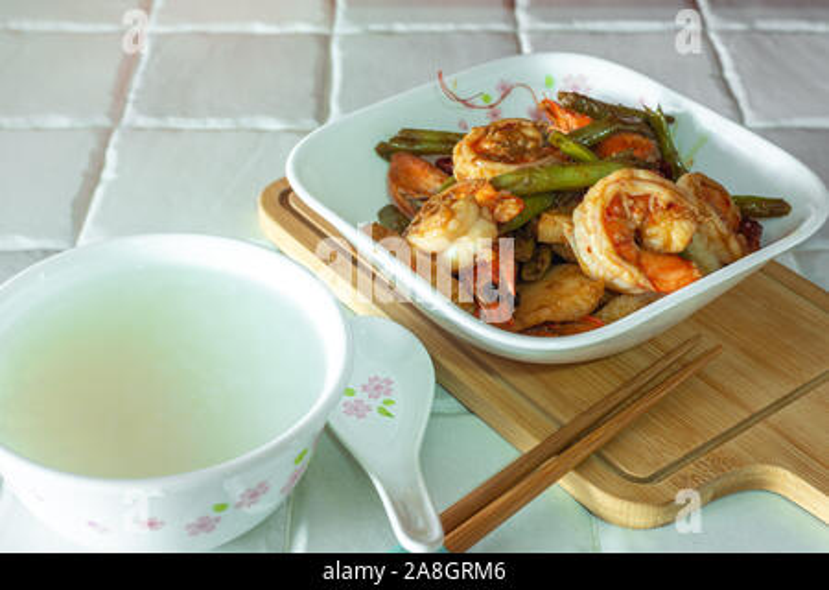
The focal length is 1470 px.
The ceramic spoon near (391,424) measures 3.8 cm across.
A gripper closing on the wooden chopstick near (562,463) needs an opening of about 0.6 cm.
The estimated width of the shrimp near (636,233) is 5.3 cm.
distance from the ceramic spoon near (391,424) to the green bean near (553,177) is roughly 14.6 cm
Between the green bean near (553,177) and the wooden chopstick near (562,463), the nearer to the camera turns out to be the wooden chopstick.
